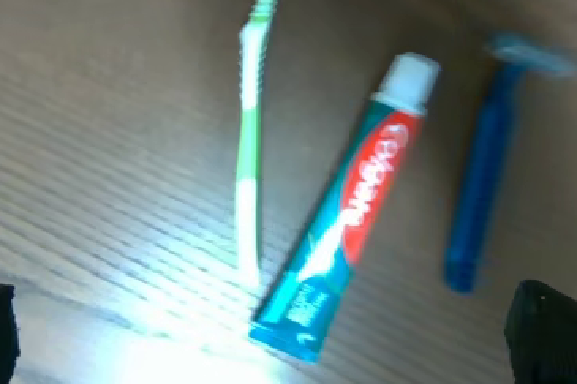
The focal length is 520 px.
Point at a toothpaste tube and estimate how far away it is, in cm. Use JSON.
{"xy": [291, 324], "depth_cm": 23.1}
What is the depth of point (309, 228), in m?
0.229
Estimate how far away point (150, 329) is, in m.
0.243
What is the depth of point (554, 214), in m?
0.234
